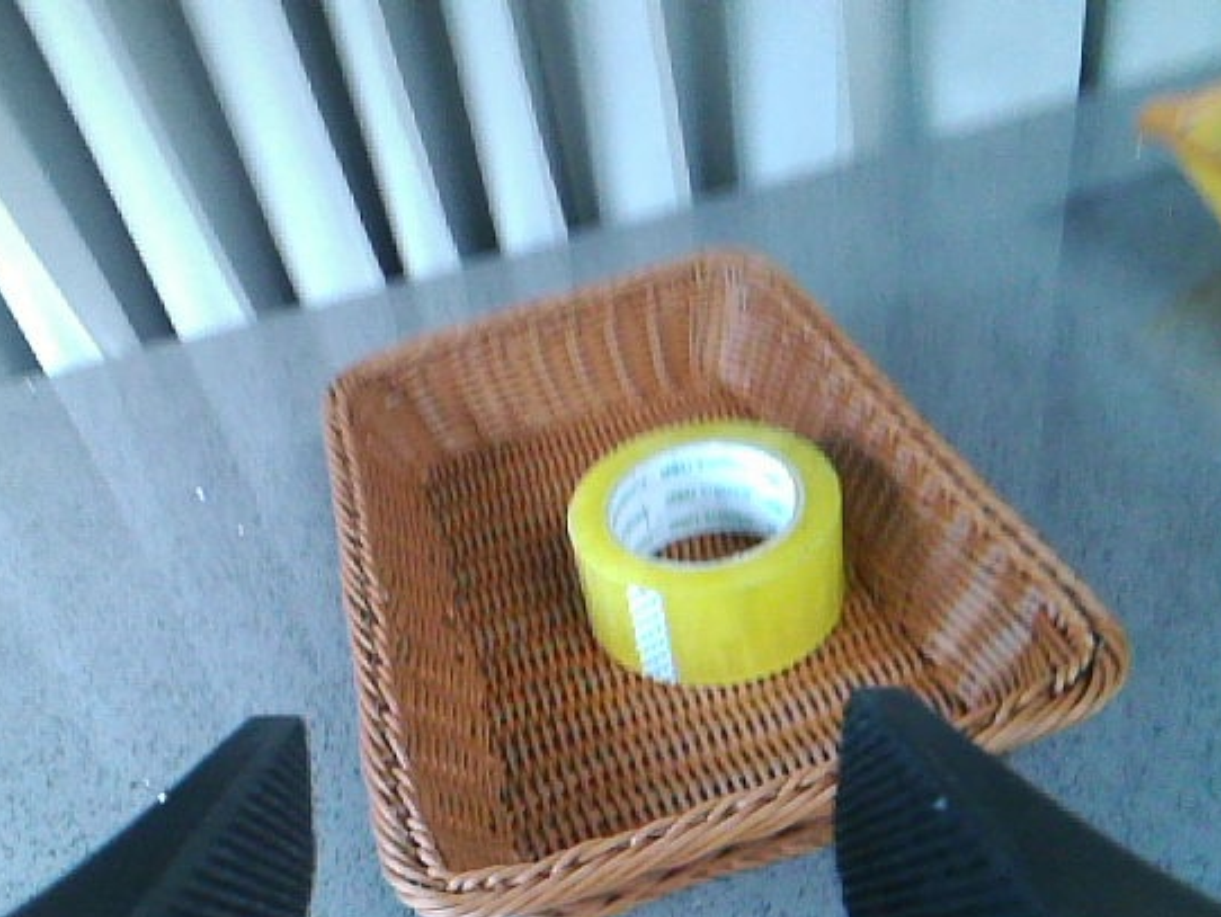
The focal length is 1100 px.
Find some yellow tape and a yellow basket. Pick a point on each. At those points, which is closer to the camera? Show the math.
Yellow tape: at (722, 620), depth ≈ 41.1 cm
Yellow basket: at (1217, 125), depth ≈ 64.8 cm
Depths: 41.1 < 64.8
Answer: yellow tape
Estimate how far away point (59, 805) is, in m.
0.46
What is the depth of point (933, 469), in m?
0.43
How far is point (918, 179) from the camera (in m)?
0.77
